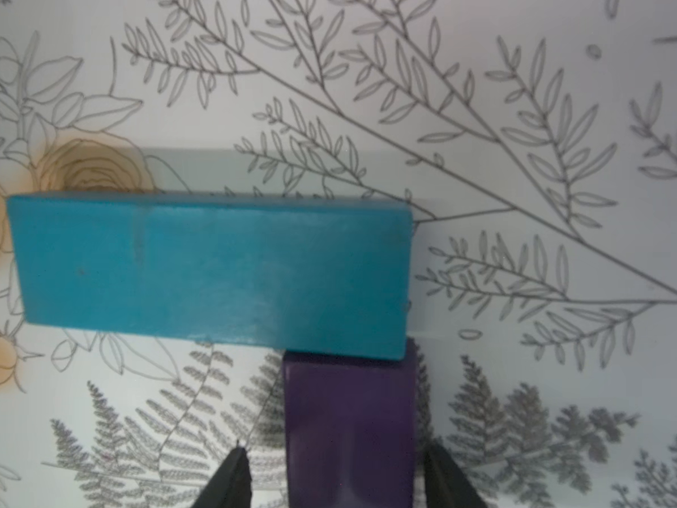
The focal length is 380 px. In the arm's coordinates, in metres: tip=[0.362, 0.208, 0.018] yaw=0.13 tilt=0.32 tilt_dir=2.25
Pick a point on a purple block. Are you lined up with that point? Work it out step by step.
Purple block: at (350, 426)
Spot straight below the gripper: (334, 467)
Error right in the picture ≈ 0.005 m
Error up in the picture ≈ 0.017 m
Picture right, in the arm's axes = (cos(yaw), sin(yaw)) = (cos(0.13), sin(0.13)) = (0.992, 0.130)
Picture up, in the arm's axes = (-sin(yaw), cos(yaw)) = (-0.130, 0.992)
Move = error right × picture right + error up × picture up = 0.005 × (0.992, 0.130) + 0.017 × (-0.130, 0.992) = (0.003, 0.018) m
New position = tip + move = (0.362, 0.208) + (0.003, 0.018) = (0.365, 0.226) m
Length of the move = √(0.003² + 0.018²) = 0.018 m
Lined up (within 0.02 m)? 0.018 < 0.02, so yes
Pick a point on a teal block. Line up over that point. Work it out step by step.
Teal block: at (207, 273)
Spot straight below the gripper: (334, 467)
Error right in the picture ≈ -0.025 m
Error up in the picture ≈ 0.048 m
Picture right, in the arm's axes = (cos(yaw), sin(yaw)) = (cos(0.13), sin(0.13)) = (0.992, 0.130)
Picture up, in the arm's axes = (-sin(yaw), cos(yaw)) = (-0.130, 0.992)
Move = error right × picture right + error up × picture up = -0.025 × (0.992, 0.130) + 0.048 × (-0.130, 0.992) = (-0.031, 0.044) m
New position = tip + move = (0.362, 0.208) + (-0.031, 0.044) = (0.331, 0.252) m
Length of the move = √((-0.031)² + 0.044²) = 0.054 m
Already lined up (within 0.02 m)? 0.054 ≥ 0.02, so no
